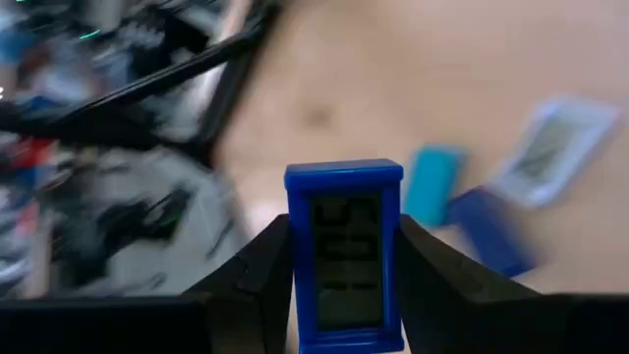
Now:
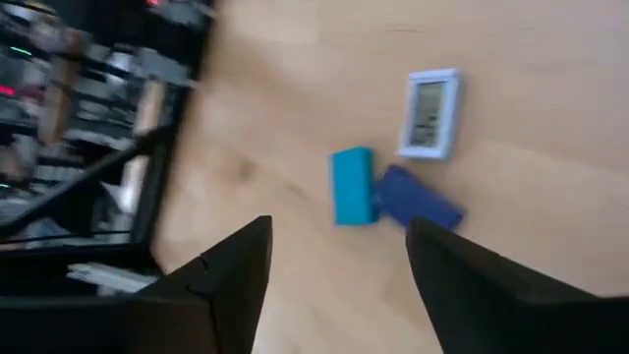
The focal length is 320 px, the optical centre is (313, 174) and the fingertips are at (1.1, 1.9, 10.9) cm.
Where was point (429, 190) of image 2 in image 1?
[506, 230]
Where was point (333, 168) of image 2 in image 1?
[415, 167]
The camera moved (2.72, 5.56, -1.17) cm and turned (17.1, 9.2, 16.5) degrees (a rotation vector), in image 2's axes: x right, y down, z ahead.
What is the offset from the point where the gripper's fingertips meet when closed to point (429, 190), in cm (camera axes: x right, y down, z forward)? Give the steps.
In image 1: (506, 230)
Lens distortion: small
Without the rotation = (506, 230) rotated by (-17.1, -9.2, -16.5) degrees = (474, 274)
Shift in y = 274 − 190 = 84 px
Pixels from centre = 274 − 174 = 100 px
Depth = (focal length × move down − pixels from centre × move ahead) / shift = (320 × 5.56 − 100 × (-1.17)) / 84 = (1779.2 − (-117)) / 84 = 1896.2 / 84 = 22.6 cm
Right of the camera = (x − centre x) × depth / focal length = (429 − 313) × 22.6 / 320 = 8.2 cm
Down from the camera = (y − centre y) × depth / focal length = (190 − 174) × 22.6 / 320 = 1.1 cm
From the fingertips = (right, down, depth) − fingertips = (8.2, 1.1, 22.6) − (1.1, 1.9, 10.9) = (7.1, -0.8, 11.7) cm
Is that point where the fingertips would close? no
